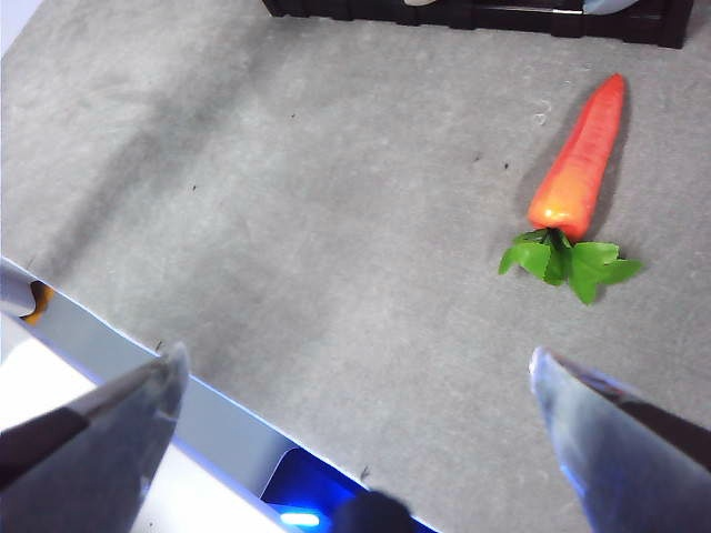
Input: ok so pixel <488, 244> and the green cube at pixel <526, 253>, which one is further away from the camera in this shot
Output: not in view
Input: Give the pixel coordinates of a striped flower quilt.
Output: not in the image
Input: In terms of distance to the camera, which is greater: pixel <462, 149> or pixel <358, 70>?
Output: pixel <358, 70>
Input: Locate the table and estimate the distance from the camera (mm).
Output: <279, 200>, 454 millimetres
